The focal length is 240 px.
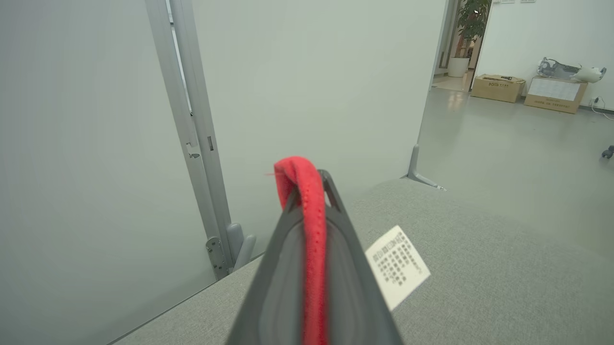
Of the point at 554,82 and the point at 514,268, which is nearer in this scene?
the point at 514,268

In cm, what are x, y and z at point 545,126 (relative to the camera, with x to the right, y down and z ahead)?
(215.9, -34.8, 203.1)

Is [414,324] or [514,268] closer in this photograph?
[414,324]

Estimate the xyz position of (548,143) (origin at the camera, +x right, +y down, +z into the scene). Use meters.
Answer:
(1.880, -0.165, 1.747)

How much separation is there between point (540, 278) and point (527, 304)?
64 millimetres

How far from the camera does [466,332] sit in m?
0.26

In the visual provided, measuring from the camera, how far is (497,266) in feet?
1.11

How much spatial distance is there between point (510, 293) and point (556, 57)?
3.42 m

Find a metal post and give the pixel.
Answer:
(192, 119)

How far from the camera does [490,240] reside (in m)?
0.38

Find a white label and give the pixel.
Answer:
(397,265)

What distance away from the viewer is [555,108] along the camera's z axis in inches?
94.64

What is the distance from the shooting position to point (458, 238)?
387 mm

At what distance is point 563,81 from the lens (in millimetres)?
2301

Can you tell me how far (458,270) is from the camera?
1.076ft

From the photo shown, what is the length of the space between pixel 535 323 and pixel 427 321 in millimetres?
138

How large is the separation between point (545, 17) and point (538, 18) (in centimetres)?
5.4

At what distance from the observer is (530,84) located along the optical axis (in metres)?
2.51

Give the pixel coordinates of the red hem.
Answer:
[309,215]

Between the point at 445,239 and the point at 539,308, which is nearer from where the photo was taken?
the point at 539,308
